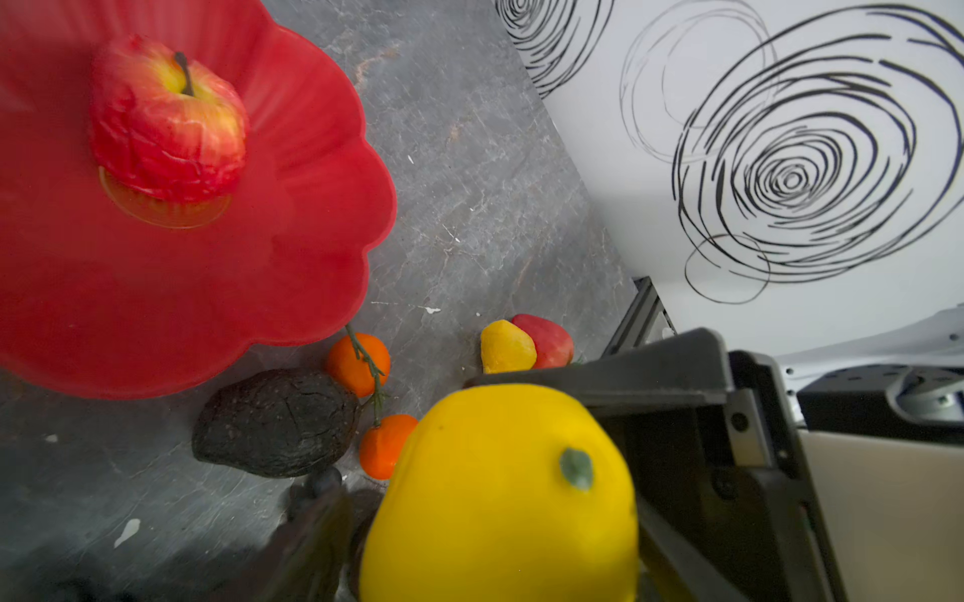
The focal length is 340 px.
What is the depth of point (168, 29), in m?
0.214
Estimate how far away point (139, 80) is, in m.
0.157
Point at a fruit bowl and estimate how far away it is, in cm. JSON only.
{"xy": [135, 306], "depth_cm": 18.3}
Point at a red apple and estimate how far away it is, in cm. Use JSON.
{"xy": [168, 130], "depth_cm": 16.4}
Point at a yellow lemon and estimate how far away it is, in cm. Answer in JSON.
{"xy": [506, 517], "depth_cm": 6.0}
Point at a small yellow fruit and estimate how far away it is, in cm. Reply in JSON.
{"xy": [506, 343], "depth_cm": 30.4}
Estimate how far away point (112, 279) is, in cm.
18.3
